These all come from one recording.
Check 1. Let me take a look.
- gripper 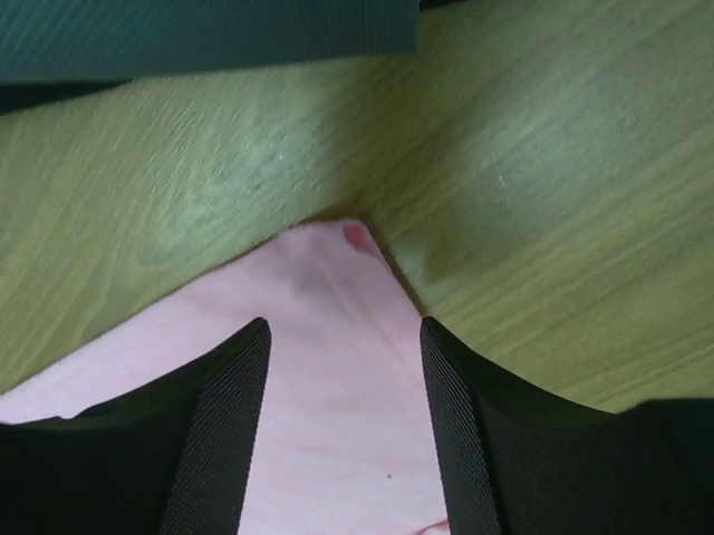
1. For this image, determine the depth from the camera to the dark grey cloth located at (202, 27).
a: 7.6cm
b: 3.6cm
a: 7.6cm
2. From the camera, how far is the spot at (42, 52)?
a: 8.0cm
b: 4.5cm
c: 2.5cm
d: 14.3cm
a: 8.0cm
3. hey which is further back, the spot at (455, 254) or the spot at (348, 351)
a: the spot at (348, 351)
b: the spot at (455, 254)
a: the spot at (348, 351)
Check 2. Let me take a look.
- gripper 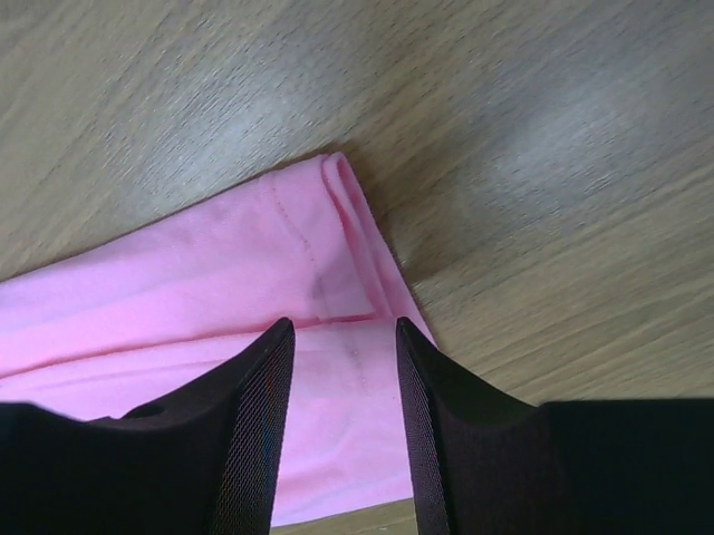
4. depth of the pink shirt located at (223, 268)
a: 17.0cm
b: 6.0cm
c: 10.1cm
a: 17.0cm
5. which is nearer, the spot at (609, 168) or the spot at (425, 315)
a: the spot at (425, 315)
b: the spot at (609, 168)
b: the spot at (609, 168)
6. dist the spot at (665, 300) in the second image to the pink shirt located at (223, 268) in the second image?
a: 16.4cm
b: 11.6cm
a: 16.4cm
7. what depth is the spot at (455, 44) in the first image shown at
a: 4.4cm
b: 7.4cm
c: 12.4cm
c: 12.4cm
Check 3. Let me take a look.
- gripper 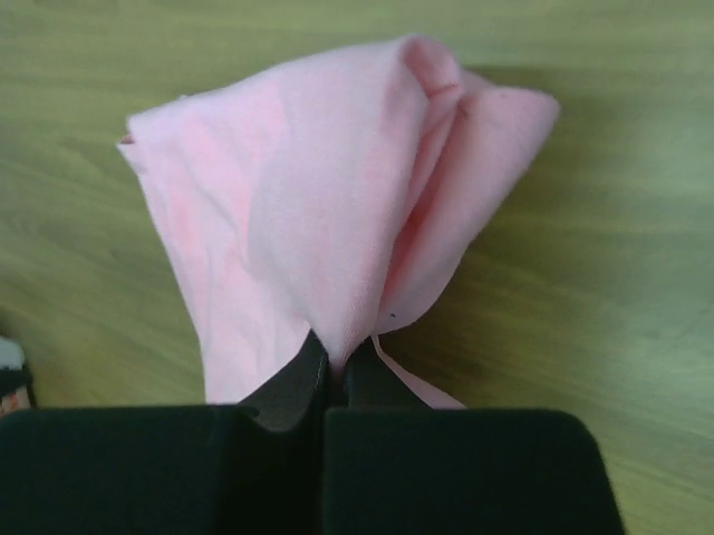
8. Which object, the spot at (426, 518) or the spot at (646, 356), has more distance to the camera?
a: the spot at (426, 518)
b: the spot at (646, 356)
b: the spot at (646, 356)
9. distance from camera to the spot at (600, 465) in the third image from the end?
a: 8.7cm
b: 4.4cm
b: 4.4cm
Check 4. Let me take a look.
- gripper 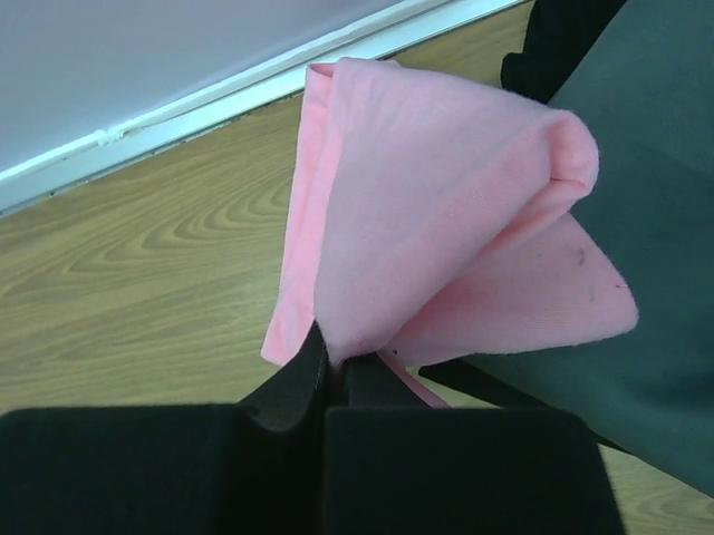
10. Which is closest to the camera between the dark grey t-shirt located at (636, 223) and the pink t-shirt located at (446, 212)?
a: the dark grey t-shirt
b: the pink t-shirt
b: the pink t-shirt
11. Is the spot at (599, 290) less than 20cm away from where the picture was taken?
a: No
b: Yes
b: Yes
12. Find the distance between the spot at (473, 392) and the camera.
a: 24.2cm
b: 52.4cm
a: 24.2cm
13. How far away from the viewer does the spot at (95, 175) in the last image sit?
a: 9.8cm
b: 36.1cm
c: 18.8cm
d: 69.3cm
b: 36.1cm
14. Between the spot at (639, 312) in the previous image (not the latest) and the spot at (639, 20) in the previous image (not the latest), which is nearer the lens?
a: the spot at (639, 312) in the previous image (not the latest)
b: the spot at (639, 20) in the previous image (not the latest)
b: the spot at (639, 20) in the previous image (not the latest)
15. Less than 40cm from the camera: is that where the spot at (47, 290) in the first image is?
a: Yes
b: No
a: Yes
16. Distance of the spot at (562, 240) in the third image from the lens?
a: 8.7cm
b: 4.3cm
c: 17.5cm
c: 17.5cm
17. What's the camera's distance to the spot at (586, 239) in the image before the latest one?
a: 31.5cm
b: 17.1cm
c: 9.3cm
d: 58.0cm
b: 17.1cm
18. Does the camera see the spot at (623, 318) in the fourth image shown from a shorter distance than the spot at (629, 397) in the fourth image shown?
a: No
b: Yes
b: Yes
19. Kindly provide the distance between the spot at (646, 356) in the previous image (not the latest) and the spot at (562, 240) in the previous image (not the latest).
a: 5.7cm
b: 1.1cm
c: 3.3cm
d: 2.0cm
a: 5.7cm
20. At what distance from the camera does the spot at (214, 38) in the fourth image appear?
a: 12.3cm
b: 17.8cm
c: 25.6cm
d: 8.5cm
c: 25.6cm
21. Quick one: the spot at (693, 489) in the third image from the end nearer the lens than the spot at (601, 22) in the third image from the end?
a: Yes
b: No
a: Yes
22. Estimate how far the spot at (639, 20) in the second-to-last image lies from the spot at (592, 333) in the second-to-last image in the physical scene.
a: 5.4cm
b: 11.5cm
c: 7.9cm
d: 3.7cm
b: 11.5cm
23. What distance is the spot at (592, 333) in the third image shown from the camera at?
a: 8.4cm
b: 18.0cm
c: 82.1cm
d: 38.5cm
b: 18.0cm
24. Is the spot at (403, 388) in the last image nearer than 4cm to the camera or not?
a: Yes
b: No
b: No
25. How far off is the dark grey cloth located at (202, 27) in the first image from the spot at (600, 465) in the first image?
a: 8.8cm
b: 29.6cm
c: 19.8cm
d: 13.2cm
a: 8.8cm
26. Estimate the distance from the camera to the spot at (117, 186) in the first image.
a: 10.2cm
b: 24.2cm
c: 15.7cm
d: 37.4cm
c: 15.7cm
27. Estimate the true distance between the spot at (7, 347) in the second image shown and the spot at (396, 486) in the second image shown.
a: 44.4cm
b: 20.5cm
b: 20.5cm
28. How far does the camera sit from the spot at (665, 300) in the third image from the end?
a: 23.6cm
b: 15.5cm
b: 15.5cm
